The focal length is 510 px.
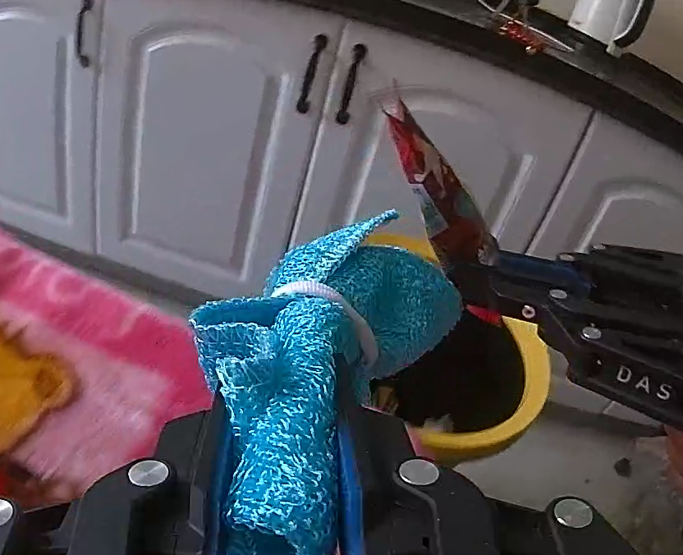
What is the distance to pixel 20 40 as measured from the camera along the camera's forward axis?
28.33 inches

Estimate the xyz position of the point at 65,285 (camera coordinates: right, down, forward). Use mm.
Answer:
(-195, 7, 321)

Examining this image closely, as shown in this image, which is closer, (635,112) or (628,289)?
(628,289)

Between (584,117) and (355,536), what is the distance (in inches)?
30.18

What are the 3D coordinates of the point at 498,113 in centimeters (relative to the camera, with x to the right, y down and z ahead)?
(24.0, -24.0, 70.4)

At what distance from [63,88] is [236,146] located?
355mm

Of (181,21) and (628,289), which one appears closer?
(628,289)

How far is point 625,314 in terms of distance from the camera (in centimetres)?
16.5

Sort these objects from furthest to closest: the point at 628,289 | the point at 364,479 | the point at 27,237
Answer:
the point at 27,237, the point at 628,289, the point at 364,479

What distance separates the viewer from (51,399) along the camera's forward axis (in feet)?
0.84

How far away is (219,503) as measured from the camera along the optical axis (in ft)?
0.25

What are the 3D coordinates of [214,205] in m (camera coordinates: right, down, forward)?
(-0.227, -0.130, 0.885)

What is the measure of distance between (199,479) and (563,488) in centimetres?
116.6

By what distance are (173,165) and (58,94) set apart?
26.8 cm

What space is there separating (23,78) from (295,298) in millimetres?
946

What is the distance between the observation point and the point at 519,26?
668 mm

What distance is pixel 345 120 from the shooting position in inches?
29.31

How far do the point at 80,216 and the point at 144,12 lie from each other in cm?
46.8

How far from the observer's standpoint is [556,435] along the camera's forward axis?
1.10m

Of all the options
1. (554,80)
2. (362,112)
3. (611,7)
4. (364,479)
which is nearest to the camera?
(364,479)

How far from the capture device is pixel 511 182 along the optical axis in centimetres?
76.7

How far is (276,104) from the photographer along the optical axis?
75.2 centimetres

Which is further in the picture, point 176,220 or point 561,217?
point 176,220
